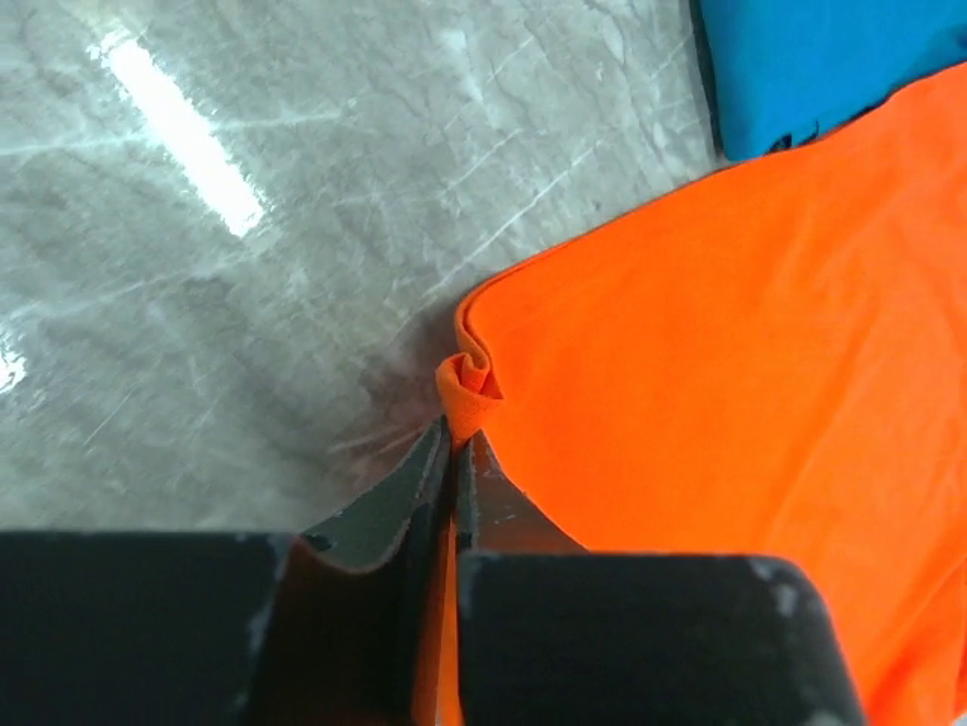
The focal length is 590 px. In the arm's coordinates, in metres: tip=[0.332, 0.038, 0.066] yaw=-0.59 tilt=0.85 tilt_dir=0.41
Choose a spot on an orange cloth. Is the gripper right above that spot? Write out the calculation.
Orange cloth: pixel (727, 371)
Where the gripper would land: (379, 393)
Error right in the image ≈ 0.149 m
Error up in the image ≈ -0.004 m
Image right, in the arm's axes = (cos(yaw), sin(yaw)) = (cos(-0.59), sin(-0.59)) = (0.831, -0.556)
Image up, in the arm's axes = (-sin(yaw), cos(yaw)) = (0.556, 0.831)
Move = error right × image right + error up × image up = 0.149 × (0.831, -0.556) + (-0.004) × (0.556, 0.831) = (0.122, -0.086) m
Goal = tip + move = (0.332, 0.038) + (0.122, -0.086) = (0.454, -0.048) m
Length of the move = √(0.122² + (-0.086)²) = 0.149 m
Lined up (within 0.02 m)? 0.149 ≥ 0.02, so no
